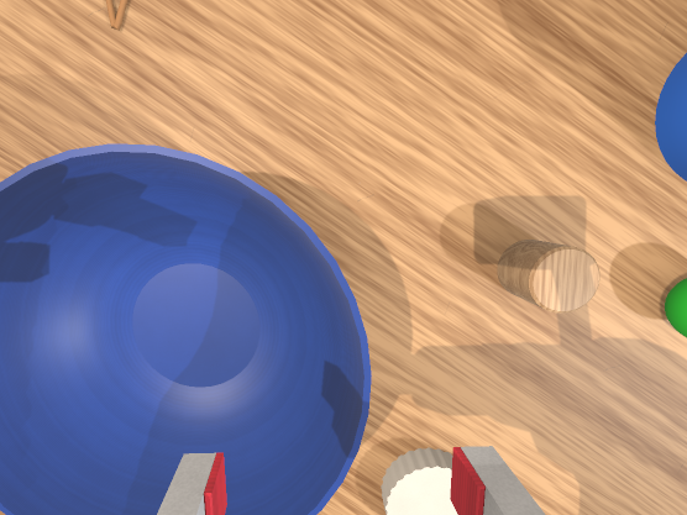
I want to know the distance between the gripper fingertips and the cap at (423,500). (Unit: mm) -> That's about 157 mm.
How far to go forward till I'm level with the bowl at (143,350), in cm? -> Around 12.6 cm to go.
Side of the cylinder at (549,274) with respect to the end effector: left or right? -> From what I can see, right.
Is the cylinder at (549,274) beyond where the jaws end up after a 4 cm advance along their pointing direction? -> yes
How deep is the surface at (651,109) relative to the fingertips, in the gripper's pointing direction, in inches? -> About 4.6 in along the axis.
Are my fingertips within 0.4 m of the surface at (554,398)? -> yes
